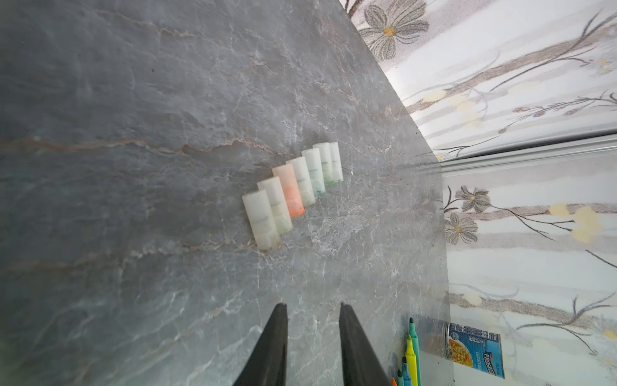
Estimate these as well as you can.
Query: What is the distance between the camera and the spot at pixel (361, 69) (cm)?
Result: 29.8 cm.
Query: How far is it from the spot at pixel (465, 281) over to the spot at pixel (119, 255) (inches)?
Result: 34.3 in.
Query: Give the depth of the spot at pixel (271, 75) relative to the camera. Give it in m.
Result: 0.168 m.
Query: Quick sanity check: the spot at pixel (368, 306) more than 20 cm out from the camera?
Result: Yes.
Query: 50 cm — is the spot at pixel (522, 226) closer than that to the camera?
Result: No.
